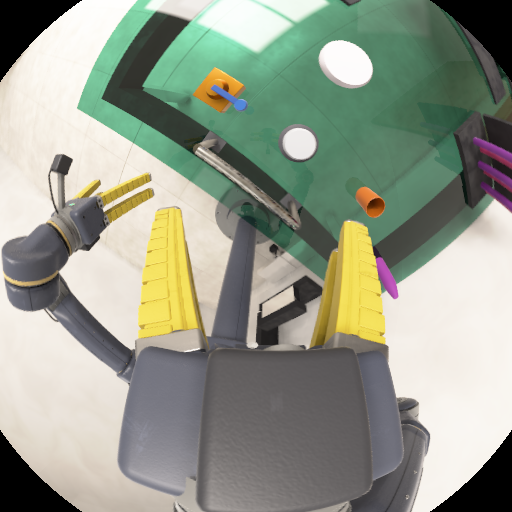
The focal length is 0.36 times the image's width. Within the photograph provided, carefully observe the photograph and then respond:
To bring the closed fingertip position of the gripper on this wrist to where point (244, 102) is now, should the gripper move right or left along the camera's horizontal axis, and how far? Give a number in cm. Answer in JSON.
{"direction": "left", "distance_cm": 2.9}

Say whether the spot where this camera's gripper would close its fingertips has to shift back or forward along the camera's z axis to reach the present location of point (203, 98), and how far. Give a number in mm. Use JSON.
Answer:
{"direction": "forward", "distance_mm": 172}

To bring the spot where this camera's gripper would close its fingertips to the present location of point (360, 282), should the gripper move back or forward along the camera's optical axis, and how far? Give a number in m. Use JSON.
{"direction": "back", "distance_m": 0.065}

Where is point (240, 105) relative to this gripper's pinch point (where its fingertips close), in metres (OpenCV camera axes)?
(-0.037, -0.296, 0.154)

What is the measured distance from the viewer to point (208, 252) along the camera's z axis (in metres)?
1.765

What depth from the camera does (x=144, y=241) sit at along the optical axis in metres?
1.715

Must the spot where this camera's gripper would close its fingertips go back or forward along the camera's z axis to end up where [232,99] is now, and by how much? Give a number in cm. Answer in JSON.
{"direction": "forward", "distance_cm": 14.6}

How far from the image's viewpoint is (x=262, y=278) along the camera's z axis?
196.2 cm

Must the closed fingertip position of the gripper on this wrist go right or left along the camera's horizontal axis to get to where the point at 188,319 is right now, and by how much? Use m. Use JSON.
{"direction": "left", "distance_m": 0.030}

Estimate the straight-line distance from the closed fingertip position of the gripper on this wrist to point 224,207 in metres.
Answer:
1.319

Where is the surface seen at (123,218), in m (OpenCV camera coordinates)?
(-1.339, -0.379, 1.530)

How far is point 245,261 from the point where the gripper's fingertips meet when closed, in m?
0.828

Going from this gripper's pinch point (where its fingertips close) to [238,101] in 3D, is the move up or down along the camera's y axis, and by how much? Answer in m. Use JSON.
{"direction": "up", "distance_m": 0.303}

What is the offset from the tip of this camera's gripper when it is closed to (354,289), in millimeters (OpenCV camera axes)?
(41, 33, -68)

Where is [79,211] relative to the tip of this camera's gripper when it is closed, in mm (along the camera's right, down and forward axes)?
(-229, -39, 11)

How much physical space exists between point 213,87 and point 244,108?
0.086 meters

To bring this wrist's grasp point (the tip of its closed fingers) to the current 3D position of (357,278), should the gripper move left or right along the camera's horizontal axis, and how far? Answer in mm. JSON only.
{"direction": "right", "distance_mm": 46}

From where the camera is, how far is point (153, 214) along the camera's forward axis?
1.499m
